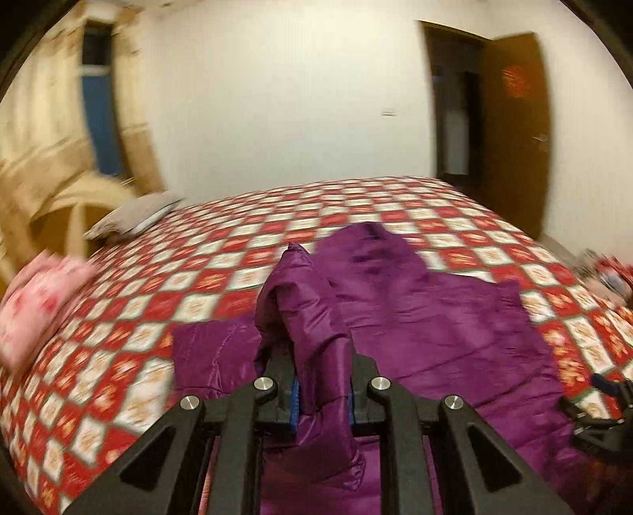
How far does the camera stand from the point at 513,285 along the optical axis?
0.35 m

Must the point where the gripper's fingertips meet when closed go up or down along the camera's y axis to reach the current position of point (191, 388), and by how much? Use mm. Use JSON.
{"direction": "down", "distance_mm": 115}

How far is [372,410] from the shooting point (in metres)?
0.07

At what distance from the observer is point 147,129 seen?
1.27 meters

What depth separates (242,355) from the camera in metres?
0.30

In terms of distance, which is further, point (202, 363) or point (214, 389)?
point (202, 363)

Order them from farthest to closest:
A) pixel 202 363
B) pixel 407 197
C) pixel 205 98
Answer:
pixel 205 98, pixel 407 197, pixel 202 363

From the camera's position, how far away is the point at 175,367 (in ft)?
0.98

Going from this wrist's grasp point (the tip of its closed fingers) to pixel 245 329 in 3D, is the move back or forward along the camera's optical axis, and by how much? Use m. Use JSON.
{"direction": "forward", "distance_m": 0.211}

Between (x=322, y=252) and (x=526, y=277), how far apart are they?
0.46 meters

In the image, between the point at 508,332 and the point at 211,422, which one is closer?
the point at 211,422

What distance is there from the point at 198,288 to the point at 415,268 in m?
0.46

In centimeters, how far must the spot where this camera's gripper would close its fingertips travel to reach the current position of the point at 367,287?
28.0

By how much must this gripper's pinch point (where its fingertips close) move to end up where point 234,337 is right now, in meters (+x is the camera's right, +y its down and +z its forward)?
(-0.122, 0.059, 0.200)

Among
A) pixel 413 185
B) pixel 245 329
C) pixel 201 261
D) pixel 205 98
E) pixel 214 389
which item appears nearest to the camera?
pixel 214 389

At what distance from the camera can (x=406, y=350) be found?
0.29 metres

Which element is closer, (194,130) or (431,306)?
(431,306)

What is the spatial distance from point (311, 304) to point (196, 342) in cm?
31.5

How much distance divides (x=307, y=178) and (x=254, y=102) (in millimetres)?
840

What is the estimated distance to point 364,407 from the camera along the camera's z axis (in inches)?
2.63

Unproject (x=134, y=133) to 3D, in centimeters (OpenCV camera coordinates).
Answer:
(-133.1, -101.0, 115.8)

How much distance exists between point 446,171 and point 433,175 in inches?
74.90

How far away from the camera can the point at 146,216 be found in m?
1.07

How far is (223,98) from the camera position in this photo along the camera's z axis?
5.121 feet

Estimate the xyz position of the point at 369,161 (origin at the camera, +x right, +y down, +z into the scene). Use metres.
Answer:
(0.447, -0.988, 1.966)

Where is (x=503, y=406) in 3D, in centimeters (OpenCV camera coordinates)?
(21.0, 15.1, 18.5)

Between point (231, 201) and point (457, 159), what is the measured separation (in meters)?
3.82
